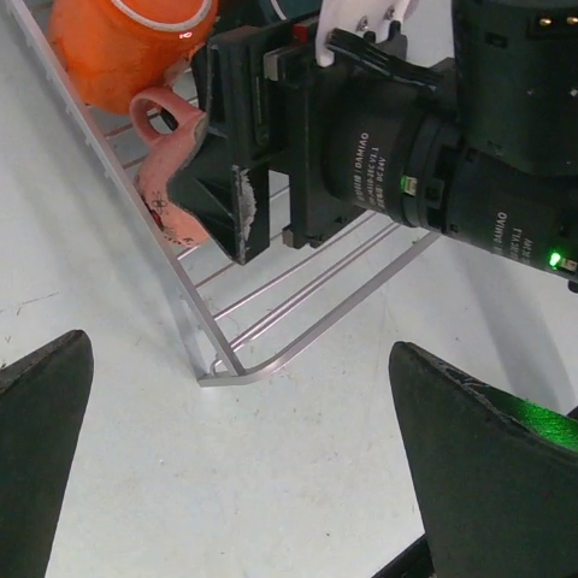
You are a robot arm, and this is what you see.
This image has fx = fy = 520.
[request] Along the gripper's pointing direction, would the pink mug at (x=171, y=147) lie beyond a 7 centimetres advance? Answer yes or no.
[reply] Yes
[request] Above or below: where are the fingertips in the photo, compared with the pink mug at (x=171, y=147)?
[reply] The fingertips appear below the pink mug at (x=171, y=147) in the photo.
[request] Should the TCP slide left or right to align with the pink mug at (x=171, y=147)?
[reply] Left, no doubt.
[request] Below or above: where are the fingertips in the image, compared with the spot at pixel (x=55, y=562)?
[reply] In the image, the fingertips are above the spot at pixel (x=55, y=562).
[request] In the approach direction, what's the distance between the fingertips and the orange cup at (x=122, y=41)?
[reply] I'd say 8.1 inches.
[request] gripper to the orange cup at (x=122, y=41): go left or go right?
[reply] Left.
